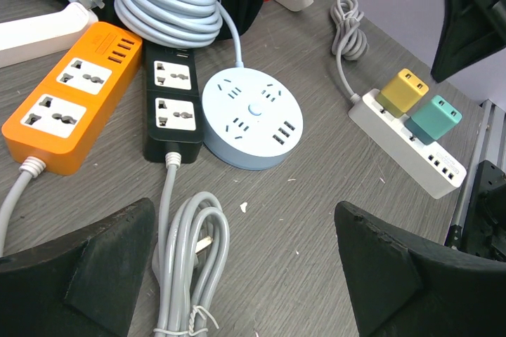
After exchanging the two side halves of this picture, would the left half contain the yellow plug seen at (405, 89)? Yes
With sorted(objs, key=lambda o: -o.x), would the yellow plug seen at (405, 89) appear before or after a detection at the image's centre column? Before
Should a person facing the camera turn right to look at the teal plug seen at (436, 117)? No
